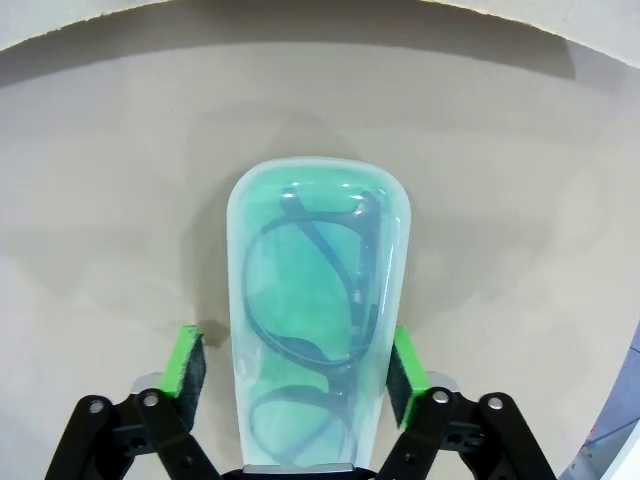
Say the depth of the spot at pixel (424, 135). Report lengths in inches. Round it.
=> 5in.
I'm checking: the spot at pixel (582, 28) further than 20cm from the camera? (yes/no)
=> No.
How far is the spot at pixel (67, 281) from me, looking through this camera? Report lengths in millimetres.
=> 142mm.
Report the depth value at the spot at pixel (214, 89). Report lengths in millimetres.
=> 123mm.
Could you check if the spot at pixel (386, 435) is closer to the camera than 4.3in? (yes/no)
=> No.
